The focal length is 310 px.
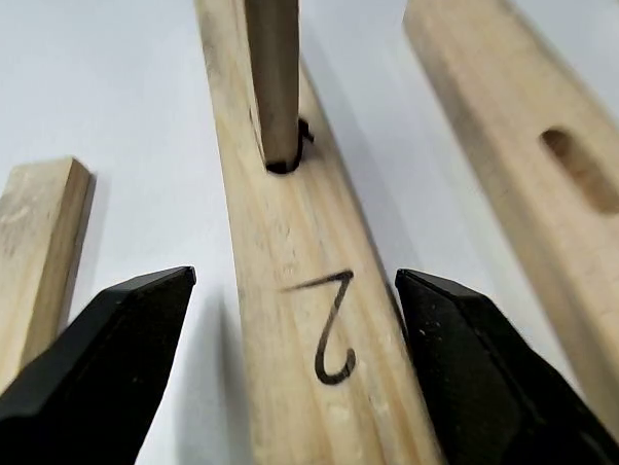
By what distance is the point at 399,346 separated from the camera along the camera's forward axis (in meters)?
0.08

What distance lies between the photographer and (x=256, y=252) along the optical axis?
3.69 inches

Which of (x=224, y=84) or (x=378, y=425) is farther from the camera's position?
(x=224, y=84)

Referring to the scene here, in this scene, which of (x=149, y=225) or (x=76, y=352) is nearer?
(x=76, y=352)

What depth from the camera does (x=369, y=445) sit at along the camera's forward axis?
69 mm

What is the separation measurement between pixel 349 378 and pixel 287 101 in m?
0.07

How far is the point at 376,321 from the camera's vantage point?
82 millimetres

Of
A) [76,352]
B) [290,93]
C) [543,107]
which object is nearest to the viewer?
[76,352]

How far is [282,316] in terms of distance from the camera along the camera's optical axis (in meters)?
0.09

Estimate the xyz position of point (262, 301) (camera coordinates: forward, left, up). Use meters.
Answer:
(0.087, 0.013, -0.020)

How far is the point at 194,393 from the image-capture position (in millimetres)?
95

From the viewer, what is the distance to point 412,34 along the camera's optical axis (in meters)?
0.15

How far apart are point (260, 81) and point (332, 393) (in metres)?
0.08

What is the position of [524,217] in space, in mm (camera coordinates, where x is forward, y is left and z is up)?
(101, -68, 5)

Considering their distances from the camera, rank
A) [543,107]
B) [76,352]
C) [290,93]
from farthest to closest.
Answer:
[543,107]
[290,93]
[76,352]

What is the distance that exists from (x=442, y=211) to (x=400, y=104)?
54 mm

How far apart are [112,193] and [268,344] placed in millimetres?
99

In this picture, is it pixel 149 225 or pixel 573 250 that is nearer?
pixel 573 250

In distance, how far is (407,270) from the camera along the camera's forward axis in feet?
0.30

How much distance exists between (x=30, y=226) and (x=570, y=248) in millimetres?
181

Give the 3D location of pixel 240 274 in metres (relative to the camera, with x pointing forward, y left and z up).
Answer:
(0.091, 0.021, -0.012)

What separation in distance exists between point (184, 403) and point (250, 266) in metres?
0.05

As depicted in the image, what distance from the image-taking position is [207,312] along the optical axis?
0.350 ft
